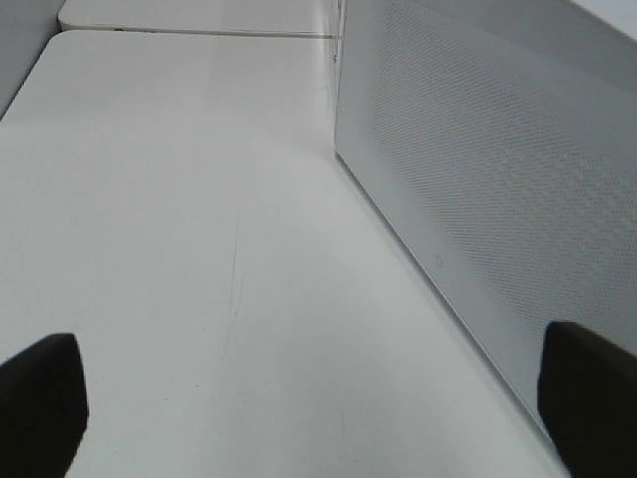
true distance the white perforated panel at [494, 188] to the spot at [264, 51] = 40 cm
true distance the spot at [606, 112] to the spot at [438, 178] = 15 cm
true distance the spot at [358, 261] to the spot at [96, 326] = 20 cm
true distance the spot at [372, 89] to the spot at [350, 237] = 12 cm
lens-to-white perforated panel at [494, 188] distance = 34 cm
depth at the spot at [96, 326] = 42 cm
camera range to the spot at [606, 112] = 25 cm
